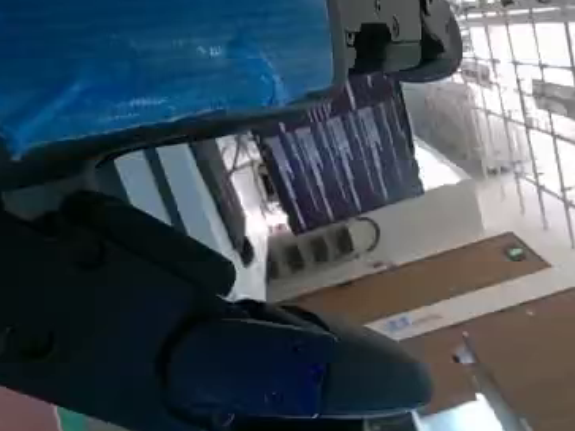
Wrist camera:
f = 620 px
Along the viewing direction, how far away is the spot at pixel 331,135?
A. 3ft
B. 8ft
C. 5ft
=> C
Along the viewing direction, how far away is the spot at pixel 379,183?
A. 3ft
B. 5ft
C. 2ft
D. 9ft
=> B
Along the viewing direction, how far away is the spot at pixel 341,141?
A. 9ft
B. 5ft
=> B
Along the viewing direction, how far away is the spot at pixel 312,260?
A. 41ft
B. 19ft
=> B
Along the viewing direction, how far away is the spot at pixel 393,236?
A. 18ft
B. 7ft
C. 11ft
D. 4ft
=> A
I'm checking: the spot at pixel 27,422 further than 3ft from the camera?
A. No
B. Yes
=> A
